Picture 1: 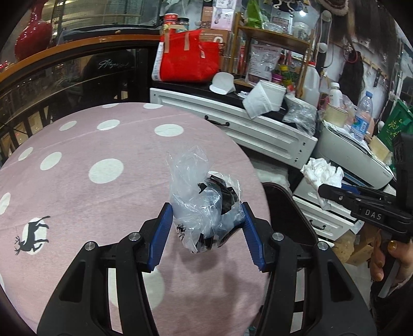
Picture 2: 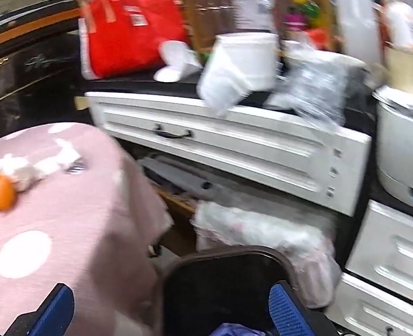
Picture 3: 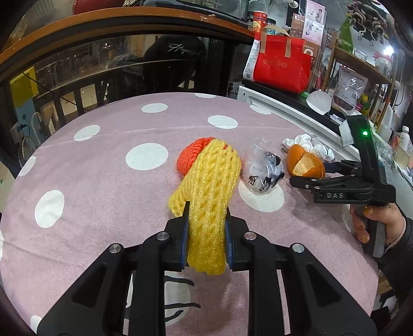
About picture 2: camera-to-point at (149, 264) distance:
35.1 centimetres.
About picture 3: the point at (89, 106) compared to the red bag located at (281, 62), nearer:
The red bag located at (281, 62).
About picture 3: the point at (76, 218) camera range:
14.1 centimetres.
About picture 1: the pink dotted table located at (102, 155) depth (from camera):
27.3 centimetres.
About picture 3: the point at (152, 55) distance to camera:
86.8 centimetres.
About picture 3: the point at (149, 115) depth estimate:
35.0 centimetres.
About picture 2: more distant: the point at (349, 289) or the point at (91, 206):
The point at (349, 289).
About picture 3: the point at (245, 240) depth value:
7.3 centimetres.
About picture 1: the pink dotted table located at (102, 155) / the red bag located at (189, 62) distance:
53.9 centimetres.
